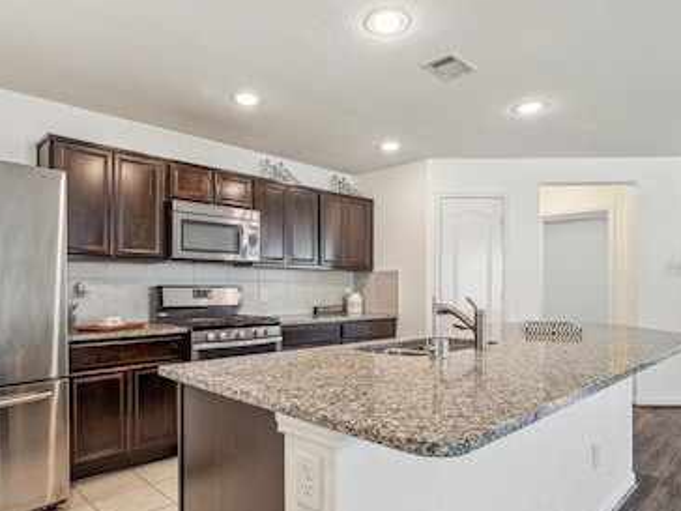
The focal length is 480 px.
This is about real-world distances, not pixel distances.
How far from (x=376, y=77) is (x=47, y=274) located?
6.75 ft

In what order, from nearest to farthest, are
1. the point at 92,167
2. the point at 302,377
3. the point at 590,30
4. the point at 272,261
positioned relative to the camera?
the point at 302,377, the point at 590,30, the point at 92,167, the point at 272,261

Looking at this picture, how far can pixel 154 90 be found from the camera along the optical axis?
9.78 ft

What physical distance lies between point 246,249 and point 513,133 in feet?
7.59

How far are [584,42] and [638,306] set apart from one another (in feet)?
10.3

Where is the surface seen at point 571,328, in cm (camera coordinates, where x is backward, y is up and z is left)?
(-257, -40, -123)

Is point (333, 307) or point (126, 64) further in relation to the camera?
point (333, 307)

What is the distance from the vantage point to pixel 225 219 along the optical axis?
3616mm

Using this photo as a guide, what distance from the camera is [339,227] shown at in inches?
183

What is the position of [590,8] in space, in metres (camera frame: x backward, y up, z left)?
(-2.18, 1.05, -1.07)

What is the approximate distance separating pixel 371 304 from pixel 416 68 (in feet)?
8.96

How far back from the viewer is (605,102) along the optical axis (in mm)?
3261

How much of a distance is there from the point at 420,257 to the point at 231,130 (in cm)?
208

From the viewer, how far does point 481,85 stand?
2974 mm

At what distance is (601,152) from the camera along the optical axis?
4.50 metres

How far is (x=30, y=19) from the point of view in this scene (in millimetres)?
2215

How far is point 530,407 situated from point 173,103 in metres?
2.97

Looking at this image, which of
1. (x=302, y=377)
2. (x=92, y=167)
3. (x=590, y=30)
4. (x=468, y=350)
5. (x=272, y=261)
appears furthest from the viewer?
(x=272, y=261)

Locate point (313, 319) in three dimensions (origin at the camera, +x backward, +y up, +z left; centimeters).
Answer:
(-424, -59, 25)

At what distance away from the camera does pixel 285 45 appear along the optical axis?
2.47 metres

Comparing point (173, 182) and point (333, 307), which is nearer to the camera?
point (173, 182)

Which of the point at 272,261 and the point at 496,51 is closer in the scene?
the point at 496,51

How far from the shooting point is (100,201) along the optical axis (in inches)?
119
